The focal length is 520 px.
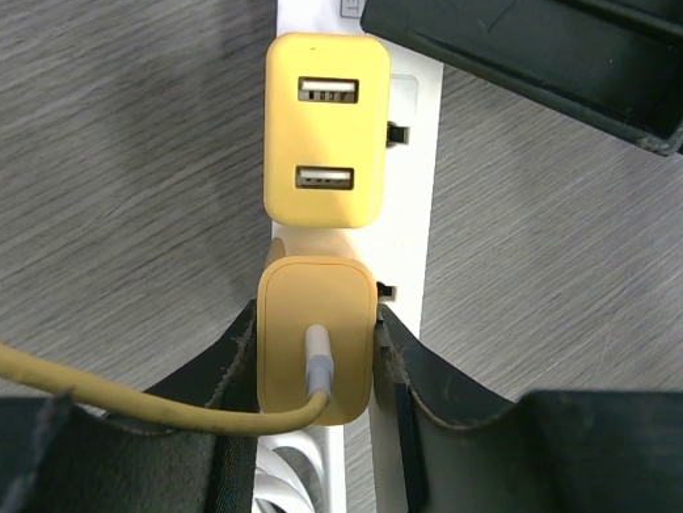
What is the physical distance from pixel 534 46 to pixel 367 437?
0.559ft

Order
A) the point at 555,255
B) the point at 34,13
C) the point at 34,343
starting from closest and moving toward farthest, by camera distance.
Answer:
the point at 34,13
the point at 34,343
the point at 555,255

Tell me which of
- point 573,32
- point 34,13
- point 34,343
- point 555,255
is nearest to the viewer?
point 573,32

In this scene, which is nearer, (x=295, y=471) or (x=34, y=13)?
(x=34, y=13)

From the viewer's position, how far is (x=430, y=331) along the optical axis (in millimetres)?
227

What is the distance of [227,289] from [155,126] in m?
0.061

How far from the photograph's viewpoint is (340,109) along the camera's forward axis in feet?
0.362

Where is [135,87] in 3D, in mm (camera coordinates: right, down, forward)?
(-64, -52, 157)

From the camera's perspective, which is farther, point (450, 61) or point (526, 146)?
point (526, 146)

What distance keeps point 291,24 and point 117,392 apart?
0.117 meters

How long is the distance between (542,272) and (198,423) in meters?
0.214

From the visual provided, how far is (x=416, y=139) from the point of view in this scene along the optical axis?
6.10 inches

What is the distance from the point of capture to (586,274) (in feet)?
0.850

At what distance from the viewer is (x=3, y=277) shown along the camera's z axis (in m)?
0.154

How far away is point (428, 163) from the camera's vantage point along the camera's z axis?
0.157 meters

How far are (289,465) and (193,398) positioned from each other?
139mm

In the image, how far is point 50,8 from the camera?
14.3 cm

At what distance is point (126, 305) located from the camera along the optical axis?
17.2 cm

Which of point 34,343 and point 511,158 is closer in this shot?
point 34,343

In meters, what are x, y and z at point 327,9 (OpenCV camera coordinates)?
(-0.004, -0.068, 0.140)

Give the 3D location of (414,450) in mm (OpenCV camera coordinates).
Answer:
(11, 29, 78)

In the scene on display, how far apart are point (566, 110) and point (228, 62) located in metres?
0.105

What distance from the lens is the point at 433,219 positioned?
21.3 centimetres
